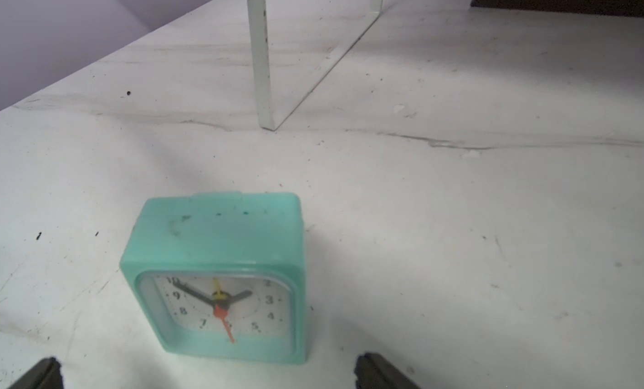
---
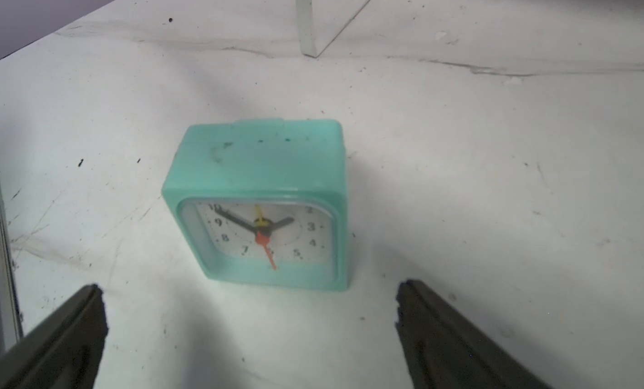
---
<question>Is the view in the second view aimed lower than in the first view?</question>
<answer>Yes.</answer>
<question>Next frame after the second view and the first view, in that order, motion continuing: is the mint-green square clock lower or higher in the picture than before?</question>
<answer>Lower.</answer>
